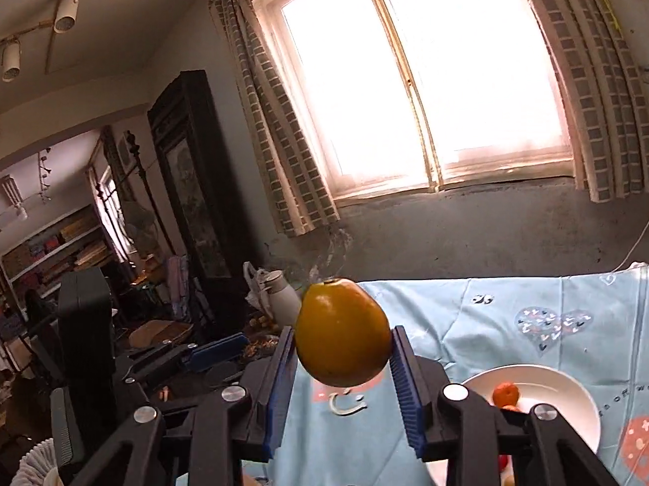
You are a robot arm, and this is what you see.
1. Please work out how wide the smooth orange-yellow fruit at x=343, y=336 is. Give it in inches. Leave out the unit.
1.4
